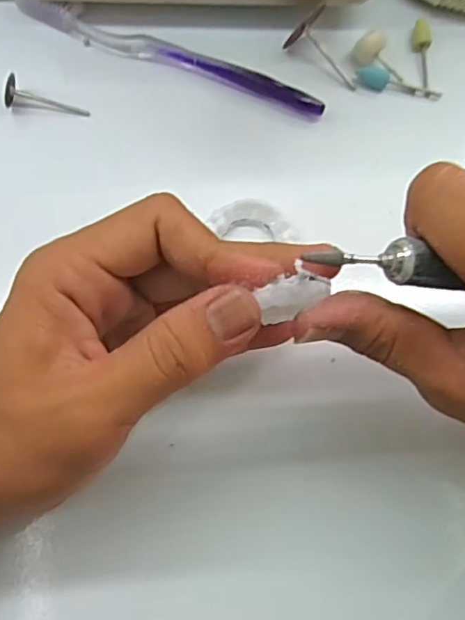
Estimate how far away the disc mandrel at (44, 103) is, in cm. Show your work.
Edge pixels: (7, 76), (88, 117)
Physical size ≈ 5.0 cm
Apparent size = √((88 − 7)² + (117 − 76)²) = 91 px
Focal length ≈ 540 px
Distance = focal length × physical size ÷ apparent size = 540 × 5.0 ÷ 91 = 29.7 cm
